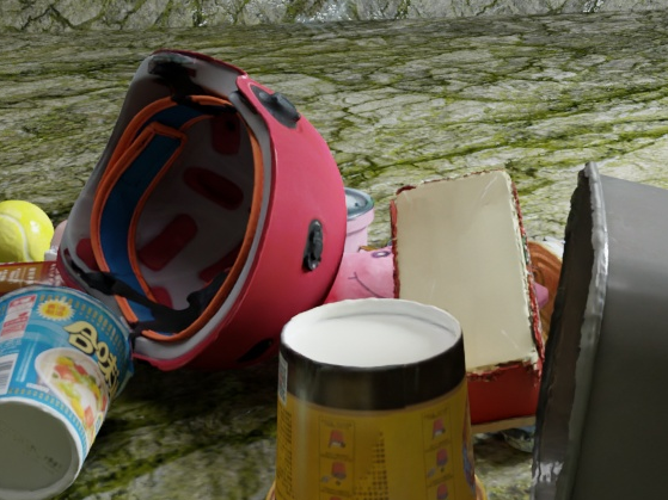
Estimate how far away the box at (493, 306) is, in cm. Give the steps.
Endpoints: (448, 177), (492, 432)
Actual size ≈ 16.1 cm
Apparent size = √((492 - 448)² + (432 - 177)²) = 259 px
Focal length ≈ 1100 px
Distance from the camera = focal length · actual size / apparent size = 1100 · 16.1 / 259 = 68.4 cm
